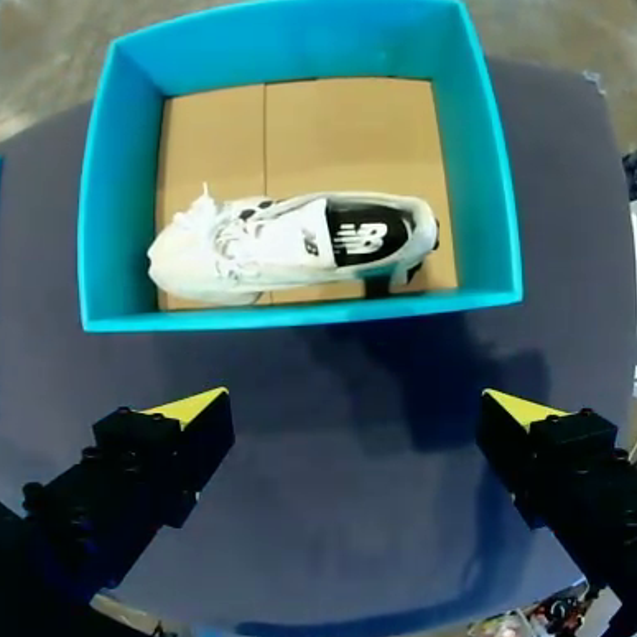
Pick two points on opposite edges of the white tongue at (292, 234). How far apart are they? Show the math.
Real span ≈ 4.5 cm
Edges: (289, 210), (296, 266)
Span in pixels = √((296 - 289)² + (266 - 210)²) = 56 px
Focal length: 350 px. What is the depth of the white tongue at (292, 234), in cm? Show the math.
Depth = focal length × real span / span in pixels = 350 × 4.5 / 56 = 28.1 cm
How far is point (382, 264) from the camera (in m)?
0.29
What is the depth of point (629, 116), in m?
1.29
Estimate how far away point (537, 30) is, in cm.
128.6
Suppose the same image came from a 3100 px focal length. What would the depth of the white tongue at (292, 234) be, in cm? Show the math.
Depth = focal length × real span / span in pixels = 3100 × 4.5 / 56 = 249.1 cm
